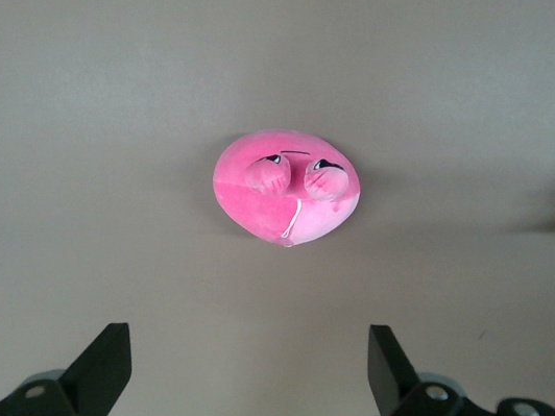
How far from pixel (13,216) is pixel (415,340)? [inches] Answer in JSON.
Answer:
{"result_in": 26.1}
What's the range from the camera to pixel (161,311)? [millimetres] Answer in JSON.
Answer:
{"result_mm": 645}
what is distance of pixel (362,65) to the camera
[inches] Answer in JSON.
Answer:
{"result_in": 22.6}
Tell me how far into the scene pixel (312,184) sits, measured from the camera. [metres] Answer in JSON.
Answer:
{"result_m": 0.429}
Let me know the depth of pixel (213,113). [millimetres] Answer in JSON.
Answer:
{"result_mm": 586}
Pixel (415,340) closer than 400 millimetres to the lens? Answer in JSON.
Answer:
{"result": false}
